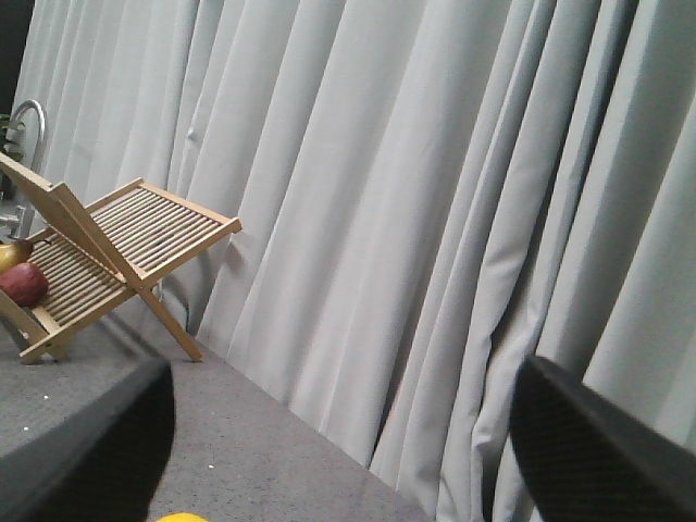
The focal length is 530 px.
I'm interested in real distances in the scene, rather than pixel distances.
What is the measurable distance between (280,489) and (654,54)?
26.06 inches

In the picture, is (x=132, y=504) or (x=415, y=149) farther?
(x=415, y=149)

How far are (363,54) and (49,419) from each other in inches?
27.25

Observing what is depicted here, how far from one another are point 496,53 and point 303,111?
365 millimetres

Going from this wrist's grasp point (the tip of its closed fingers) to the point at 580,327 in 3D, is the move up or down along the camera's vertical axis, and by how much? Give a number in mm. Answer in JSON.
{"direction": "down", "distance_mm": 56}

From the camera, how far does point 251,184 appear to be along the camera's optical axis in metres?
1.027

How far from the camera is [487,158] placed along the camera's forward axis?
68.2 cm

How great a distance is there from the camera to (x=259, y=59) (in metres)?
1.074

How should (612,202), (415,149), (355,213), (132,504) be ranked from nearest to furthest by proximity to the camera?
(132,504) → (612,202) → (415,149) → (355,213)

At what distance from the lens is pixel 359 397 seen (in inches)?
31.42

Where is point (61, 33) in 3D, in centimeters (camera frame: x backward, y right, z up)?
(-197.7, -106.9, 79.7)

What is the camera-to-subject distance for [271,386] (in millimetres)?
939

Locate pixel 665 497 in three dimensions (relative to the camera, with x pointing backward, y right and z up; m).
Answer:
(-0.064, 0.037, -0.030)

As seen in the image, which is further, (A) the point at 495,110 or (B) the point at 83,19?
(B) the point at 83,19

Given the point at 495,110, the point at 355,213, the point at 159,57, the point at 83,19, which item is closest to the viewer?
the point at 495,110

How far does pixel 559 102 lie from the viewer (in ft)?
2.115

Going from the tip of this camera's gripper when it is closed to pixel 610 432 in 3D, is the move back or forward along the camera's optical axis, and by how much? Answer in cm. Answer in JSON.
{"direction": "back", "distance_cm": 3.7}

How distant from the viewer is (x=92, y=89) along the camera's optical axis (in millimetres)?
1723

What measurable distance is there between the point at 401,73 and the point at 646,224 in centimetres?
46.8

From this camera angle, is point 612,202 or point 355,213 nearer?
point 612,202

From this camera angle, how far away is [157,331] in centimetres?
108.5

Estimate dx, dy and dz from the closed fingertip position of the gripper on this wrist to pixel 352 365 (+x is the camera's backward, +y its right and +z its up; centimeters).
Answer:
(-69.7, 0.1, -14.6)

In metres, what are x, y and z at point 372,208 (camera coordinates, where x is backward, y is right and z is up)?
(-0.862, 0.033, 0.067)

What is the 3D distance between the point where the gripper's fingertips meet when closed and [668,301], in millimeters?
547

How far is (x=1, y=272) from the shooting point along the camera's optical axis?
3.135 ft

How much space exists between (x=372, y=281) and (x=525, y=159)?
283 mm

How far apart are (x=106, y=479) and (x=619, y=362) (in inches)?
23.17
